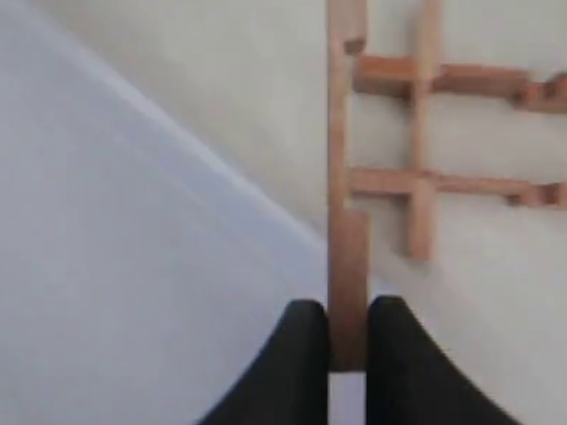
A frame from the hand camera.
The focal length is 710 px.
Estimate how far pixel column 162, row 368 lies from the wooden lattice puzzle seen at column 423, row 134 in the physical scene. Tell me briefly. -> approx 10.2 centimetres
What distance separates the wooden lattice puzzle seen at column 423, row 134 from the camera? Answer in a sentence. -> The camera is 20.8 centimetres from the wooden lattice puzzle seen at column 423, row 134.
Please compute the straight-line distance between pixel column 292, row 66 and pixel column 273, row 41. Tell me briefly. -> Around 1.0 centimetres, point to point.
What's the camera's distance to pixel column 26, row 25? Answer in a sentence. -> It's roughly 21.7 centimetres from the lens.
